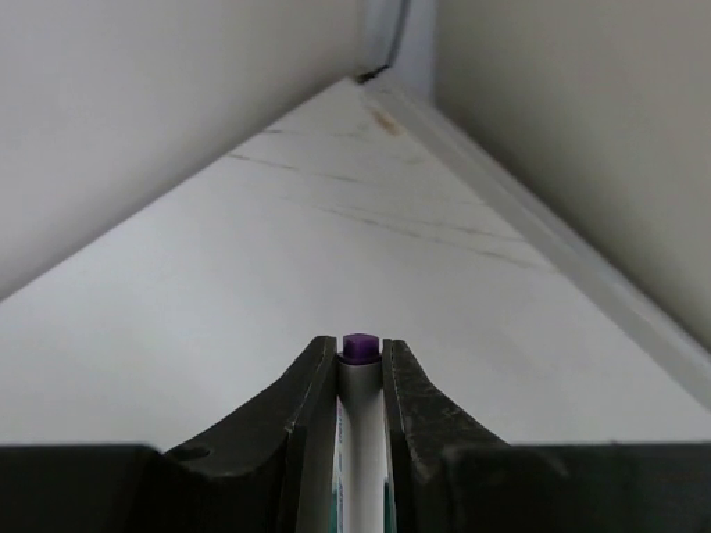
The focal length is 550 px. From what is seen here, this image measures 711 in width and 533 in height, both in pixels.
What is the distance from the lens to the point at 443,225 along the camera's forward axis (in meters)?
0.429

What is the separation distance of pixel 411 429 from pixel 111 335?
338 millimetres

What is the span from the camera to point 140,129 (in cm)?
38.4

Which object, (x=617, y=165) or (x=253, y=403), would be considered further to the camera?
(x=617, y=165)

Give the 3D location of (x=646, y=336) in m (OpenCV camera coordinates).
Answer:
(0.227, 0.055, 0.410)

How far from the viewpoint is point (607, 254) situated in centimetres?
47.9

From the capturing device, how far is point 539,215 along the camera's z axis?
0.453 meters

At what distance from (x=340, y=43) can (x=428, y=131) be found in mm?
106

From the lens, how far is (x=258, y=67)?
0.423m

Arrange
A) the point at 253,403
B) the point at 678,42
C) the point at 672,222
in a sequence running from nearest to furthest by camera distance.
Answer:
the point at 253,403 → the point at 678,42 → the point at 672,222

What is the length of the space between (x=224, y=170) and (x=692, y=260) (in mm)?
368

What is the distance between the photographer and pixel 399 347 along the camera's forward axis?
5.22 inches

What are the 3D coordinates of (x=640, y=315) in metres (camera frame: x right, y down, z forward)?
(0.228, 0.039, 0.421)

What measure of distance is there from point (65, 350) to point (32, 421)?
0.048m

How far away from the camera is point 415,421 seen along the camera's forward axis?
0.087 m

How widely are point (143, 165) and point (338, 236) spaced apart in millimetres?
151

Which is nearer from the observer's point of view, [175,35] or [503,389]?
[175,35]

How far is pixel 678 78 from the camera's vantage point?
0.329 meters

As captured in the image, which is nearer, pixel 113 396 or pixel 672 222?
pixel 113 396

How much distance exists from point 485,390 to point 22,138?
0.332 meters

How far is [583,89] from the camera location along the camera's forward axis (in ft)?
1.319

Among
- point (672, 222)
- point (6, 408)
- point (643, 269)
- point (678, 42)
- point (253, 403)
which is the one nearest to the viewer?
point (253, 403)

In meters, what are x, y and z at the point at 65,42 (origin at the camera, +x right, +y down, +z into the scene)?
(-0.158, -0.122, 0.307)
